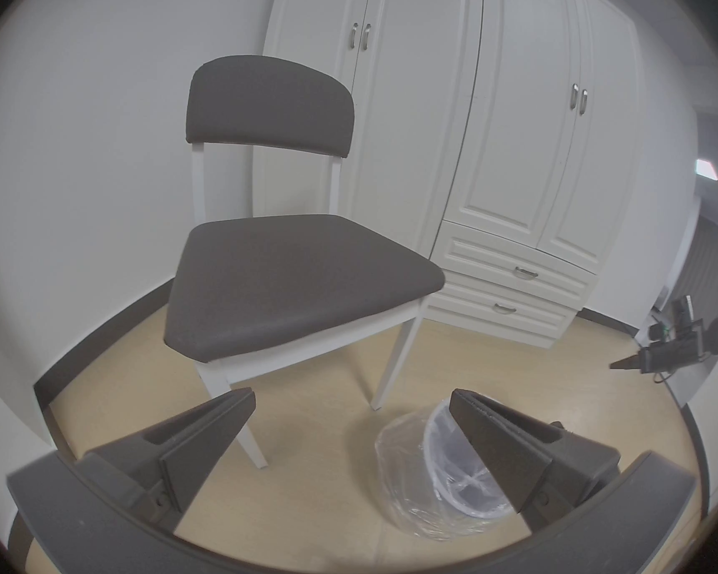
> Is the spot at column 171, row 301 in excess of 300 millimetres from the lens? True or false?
False.
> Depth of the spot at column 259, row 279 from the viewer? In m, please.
Around 0.235 metres.
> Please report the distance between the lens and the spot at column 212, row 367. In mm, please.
Around 181 millimetres.
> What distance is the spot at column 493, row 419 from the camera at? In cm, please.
Around 5.8 centimetres.
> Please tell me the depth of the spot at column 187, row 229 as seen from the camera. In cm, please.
Around 74.1 centimetres.
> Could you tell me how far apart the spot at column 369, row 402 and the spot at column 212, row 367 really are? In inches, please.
Around 19.5 inches.
